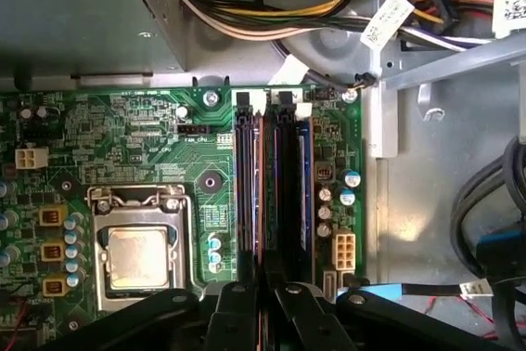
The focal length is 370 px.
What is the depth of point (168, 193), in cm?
18.9
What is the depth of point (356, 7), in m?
0.193
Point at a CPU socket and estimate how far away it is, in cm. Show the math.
Pixel: (141, 222)
Edge pixels: (94, 250), (189, 241)
Span in pixels = √((189 − 94)² + (250 − 241)²) = 95 px
True span ≈ 4.9 cm
Distance from the camera = focal length × true span ÷ span in pixels = 370 × 4.9 ÷ 95 = 19.1 cm
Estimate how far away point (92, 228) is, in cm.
18.7
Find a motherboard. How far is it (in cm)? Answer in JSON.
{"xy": [82, 202], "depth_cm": 19.0}
